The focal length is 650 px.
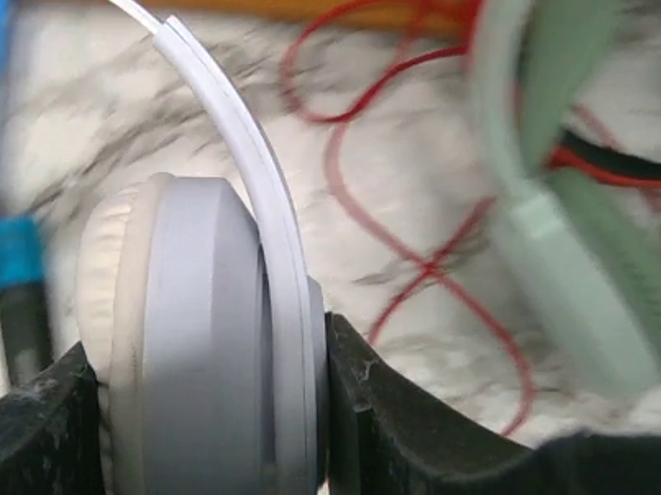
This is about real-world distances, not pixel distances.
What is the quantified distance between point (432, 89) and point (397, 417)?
0.953 feet

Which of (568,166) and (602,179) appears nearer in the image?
(568,166)

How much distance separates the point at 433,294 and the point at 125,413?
259 millimetres

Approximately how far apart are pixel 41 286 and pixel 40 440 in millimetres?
260

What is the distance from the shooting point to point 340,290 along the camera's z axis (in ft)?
1.11

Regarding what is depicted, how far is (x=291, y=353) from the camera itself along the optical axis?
0.362ft

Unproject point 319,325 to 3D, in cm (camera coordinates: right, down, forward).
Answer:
(-0.2, 1.4, 11.5)

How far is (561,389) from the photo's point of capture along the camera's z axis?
345 mm

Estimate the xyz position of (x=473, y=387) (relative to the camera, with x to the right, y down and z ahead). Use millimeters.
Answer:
(73, 72, 340)

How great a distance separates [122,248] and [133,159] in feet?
0.78

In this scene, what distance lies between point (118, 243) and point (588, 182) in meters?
0.22

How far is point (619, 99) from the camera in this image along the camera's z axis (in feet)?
1.19

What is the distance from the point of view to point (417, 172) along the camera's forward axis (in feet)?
1.14

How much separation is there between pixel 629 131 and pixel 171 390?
1.088 feet

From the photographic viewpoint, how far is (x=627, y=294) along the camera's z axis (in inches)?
9.84

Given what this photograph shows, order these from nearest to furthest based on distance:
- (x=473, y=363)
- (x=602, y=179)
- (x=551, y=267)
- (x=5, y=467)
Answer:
(x=5, y=467)
(x=551, y=267)
(x=602, y=179)
(x=473, y=363)

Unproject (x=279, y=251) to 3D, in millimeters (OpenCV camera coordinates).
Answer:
(-9, 1, 114)

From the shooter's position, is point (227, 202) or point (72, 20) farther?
point (72, 20)

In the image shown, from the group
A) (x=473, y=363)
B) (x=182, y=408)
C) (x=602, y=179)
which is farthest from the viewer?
(x=473, y=363)

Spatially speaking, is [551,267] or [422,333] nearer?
[551,267]

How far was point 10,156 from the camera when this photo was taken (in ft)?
1.07

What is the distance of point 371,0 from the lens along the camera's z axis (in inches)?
12.73

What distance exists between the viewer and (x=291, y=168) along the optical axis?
0.34 metres
